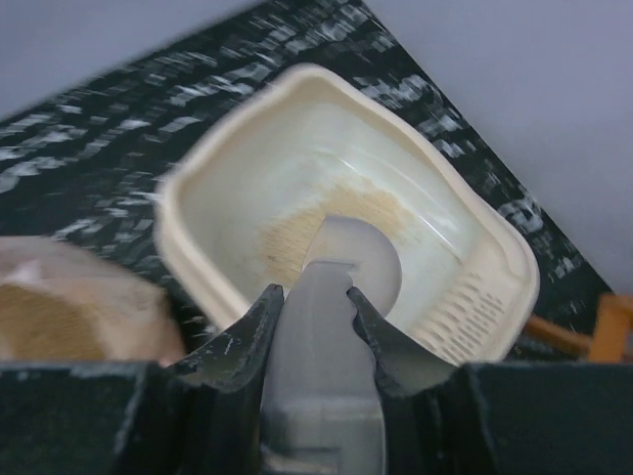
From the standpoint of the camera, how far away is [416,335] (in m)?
0.385

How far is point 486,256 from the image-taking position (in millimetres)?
402

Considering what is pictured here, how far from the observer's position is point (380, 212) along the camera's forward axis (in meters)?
0.513

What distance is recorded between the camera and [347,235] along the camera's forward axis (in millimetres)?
178

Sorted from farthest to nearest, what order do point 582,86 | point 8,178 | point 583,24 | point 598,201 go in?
1. point 8,178
2. point 598,201
3. point 582,86
4. point 583,24

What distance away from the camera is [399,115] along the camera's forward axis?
56.7 centimetres

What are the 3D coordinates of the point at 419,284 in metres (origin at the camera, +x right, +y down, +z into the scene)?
(0.125, 0.056, 0.482)

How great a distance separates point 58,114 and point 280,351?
0.638 meters

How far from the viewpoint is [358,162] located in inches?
20.84

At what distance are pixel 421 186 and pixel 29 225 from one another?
19.92 inches

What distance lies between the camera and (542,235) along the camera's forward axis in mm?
503

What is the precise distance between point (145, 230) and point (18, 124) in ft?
0.867

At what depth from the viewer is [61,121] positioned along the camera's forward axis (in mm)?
576

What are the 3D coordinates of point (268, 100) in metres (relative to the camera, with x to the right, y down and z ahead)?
(-0.049, -0.139, 0.409)

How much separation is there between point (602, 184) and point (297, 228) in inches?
13.55

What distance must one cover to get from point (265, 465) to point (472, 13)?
52.8cm

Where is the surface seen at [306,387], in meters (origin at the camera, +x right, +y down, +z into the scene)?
(-0.002, 0.031, 0.083)

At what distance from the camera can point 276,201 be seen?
522mm

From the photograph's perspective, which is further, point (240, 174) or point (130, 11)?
point (130, 11)

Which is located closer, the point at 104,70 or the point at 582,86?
the point at 582,86

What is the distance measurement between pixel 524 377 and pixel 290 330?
0.080 meters

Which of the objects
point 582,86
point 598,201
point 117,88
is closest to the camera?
point 582,86

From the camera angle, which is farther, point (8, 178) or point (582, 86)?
point (8, 178)
